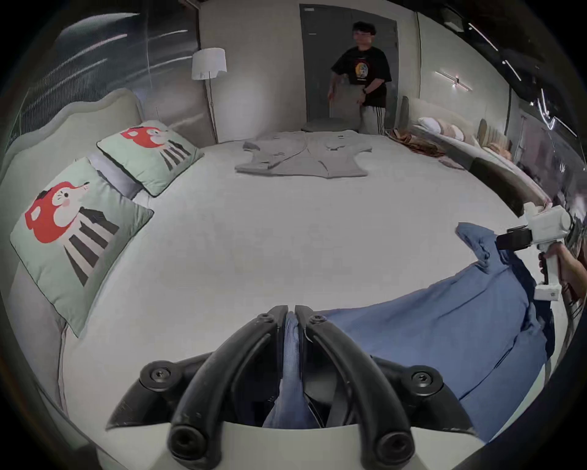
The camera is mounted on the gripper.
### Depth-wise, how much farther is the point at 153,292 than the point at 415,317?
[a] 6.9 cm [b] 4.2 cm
a

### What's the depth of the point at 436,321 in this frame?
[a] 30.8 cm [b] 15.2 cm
b

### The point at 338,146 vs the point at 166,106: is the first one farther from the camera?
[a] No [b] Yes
a

